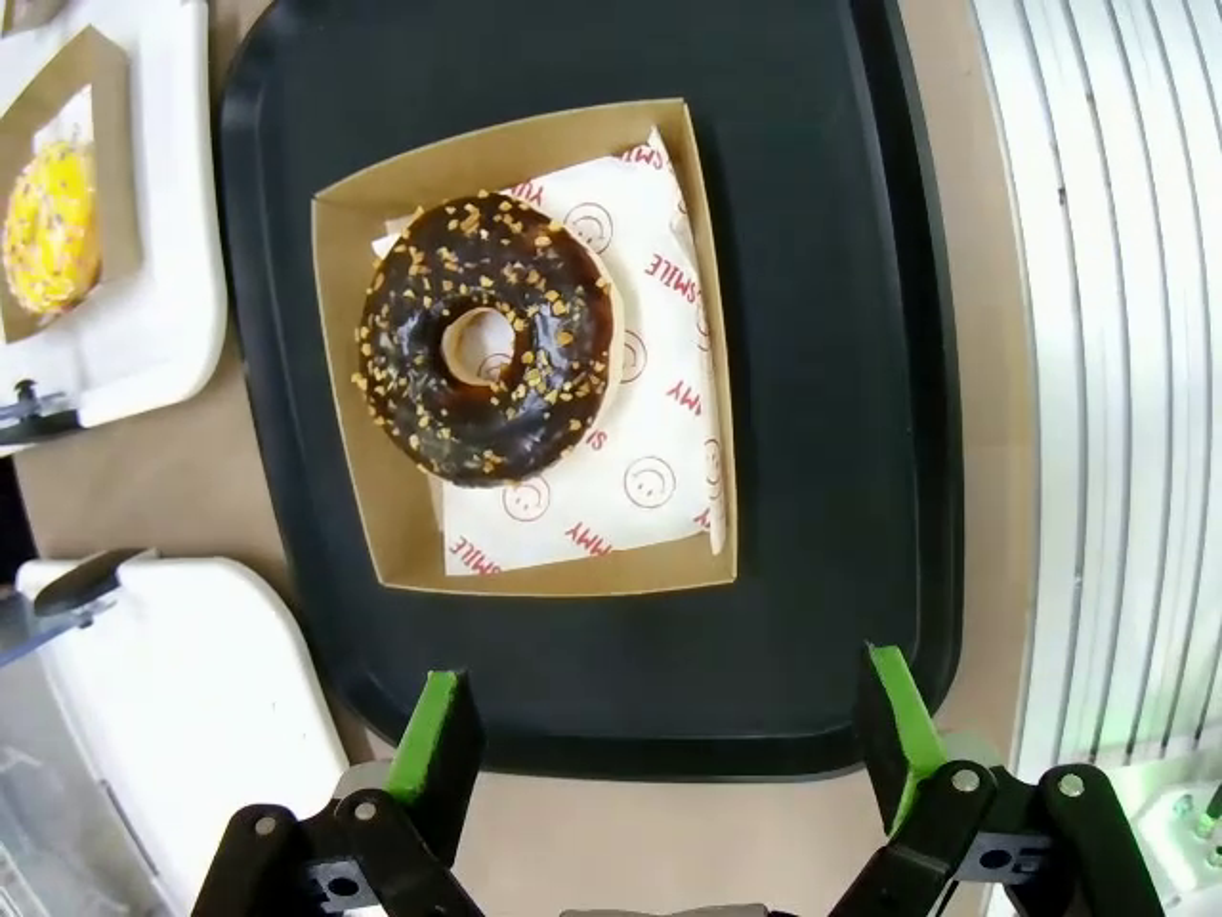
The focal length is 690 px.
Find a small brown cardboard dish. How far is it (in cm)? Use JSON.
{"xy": [493, 157], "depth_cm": 20.4}
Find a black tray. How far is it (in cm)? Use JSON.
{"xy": [701, 682], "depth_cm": 25.5}
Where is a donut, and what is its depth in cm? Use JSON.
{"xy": [472, 256], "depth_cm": 19.7}
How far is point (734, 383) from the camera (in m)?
0.226
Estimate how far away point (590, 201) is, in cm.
21.4
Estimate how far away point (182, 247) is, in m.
0.268
